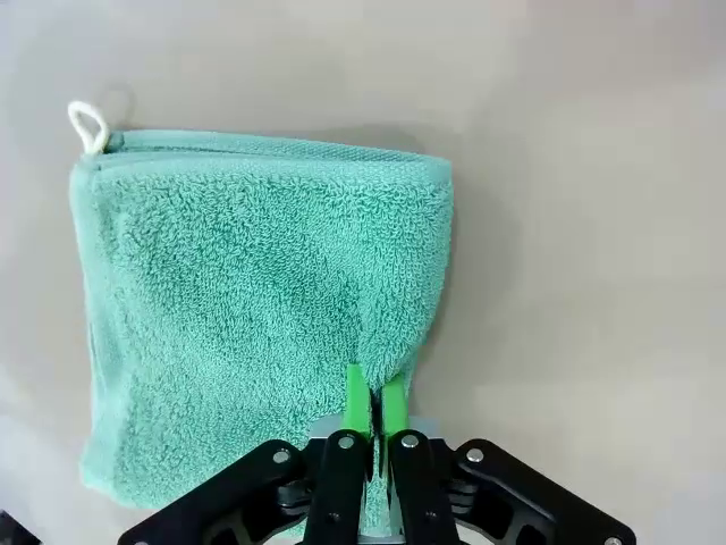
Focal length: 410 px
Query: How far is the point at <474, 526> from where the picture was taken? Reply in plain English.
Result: Approximately 9.3 cm.
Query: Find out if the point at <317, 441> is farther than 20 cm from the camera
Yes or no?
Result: no
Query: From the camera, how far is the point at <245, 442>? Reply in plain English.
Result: Roughly 16.0 cm.
